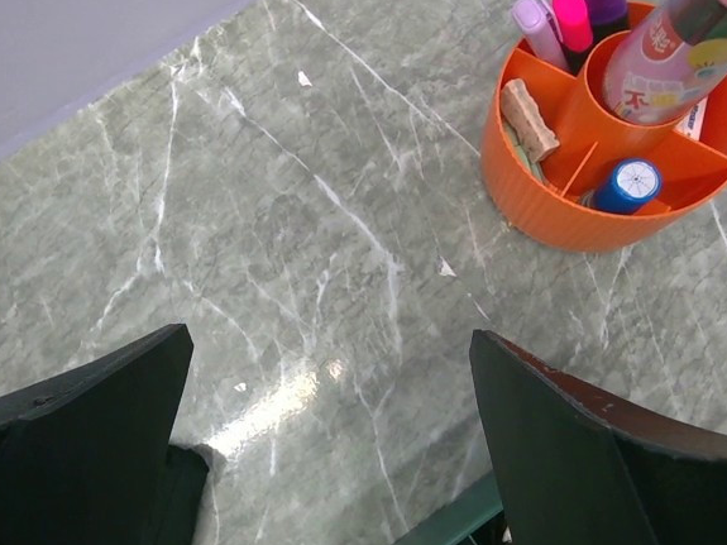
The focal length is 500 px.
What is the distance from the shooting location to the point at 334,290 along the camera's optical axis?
1.239 ft

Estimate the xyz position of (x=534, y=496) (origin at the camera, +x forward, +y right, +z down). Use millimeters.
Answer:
(99, 34, 45)

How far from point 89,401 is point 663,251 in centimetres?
40.5

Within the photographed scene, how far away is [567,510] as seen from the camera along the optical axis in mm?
84

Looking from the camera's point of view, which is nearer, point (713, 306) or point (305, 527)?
point (305, 527)

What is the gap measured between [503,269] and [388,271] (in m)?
0.087

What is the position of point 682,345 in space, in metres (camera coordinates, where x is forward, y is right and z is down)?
(0.366, 0.233, 0.054)

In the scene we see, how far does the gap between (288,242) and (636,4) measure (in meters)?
0.278

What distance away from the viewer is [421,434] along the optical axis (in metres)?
0.356

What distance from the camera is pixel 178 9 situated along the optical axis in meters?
0.399

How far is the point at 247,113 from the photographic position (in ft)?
1.339

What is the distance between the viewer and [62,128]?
0.408m

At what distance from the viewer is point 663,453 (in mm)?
60

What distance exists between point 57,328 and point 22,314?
0.105 feet

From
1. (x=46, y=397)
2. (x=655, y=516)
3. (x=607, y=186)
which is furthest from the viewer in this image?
(x=607, y=186)

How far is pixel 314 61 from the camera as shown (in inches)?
16.40

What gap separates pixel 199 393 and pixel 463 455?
19.8 cm

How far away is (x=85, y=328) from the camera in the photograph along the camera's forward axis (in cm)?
37.4

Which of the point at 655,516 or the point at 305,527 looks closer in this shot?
the point at 655,516

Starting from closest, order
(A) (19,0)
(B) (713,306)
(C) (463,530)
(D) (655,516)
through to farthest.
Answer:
(D) (655,516)
(C) (463,530)
(A) (19,0)
(B) (713,306)

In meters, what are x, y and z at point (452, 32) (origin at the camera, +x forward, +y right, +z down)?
(0.420, 0.074, -0.202)

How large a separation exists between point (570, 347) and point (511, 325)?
46 millimetres

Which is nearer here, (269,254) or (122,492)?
(122,492)
